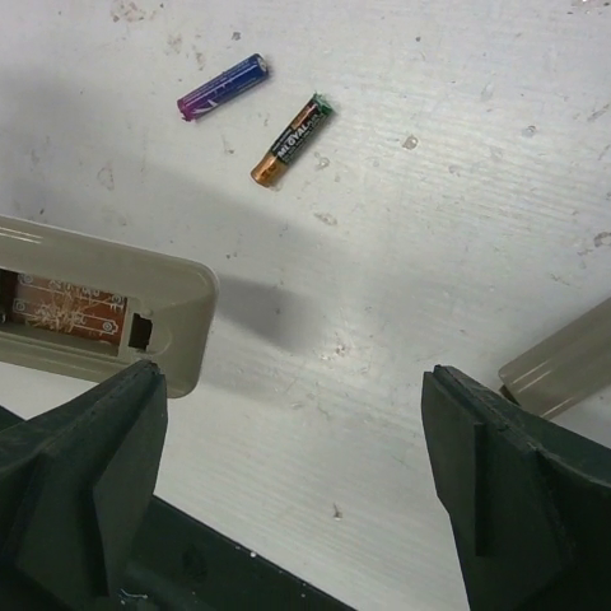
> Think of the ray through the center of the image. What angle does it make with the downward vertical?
25 degrees
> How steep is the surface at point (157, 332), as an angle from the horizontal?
31 degrees
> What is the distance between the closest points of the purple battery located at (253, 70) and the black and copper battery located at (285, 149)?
2.5 cm
